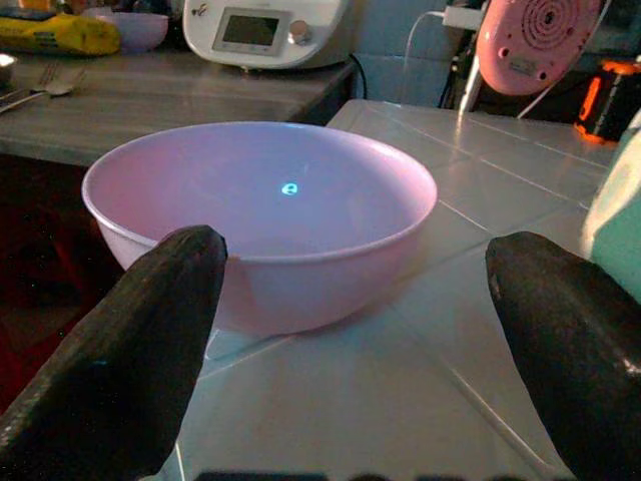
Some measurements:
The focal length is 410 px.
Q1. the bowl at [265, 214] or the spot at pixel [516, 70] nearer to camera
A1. bowl at [265, 214]

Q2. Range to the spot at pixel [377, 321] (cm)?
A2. 18.4

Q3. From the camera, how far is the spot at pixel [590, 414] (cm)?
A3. 6.2

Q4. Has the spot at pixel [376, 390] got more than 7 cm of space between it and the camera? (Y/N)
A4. Y

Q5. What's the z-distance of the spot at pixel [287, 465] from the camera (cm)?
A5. 12.2

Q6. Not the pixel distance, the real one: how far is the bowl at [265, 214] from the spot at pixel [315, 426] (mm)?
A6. 115

